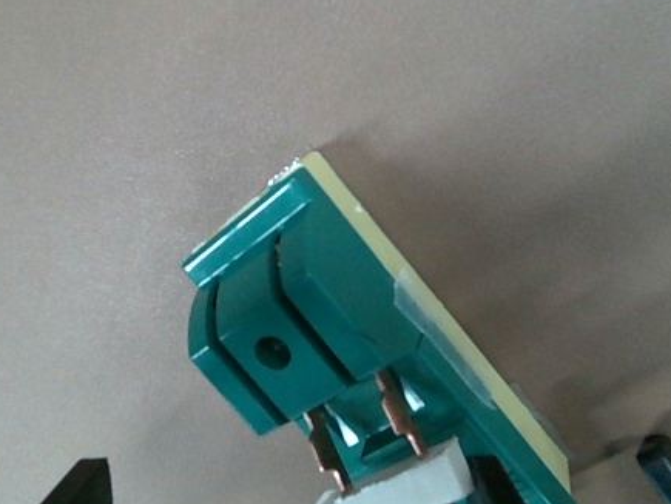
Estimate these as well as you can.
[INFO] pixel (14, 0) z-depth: 6.7 inches
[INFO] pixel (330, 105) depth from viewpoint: 6.3 inches
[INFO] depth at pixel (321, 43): 6.1 inches
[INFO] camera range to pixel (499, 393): 6.4 inches
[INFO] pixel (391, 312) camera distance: 5.6 inches
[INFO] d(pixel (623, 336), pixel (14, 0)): 7.7 inches
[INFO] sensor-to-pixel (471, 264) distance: 6.5 inches
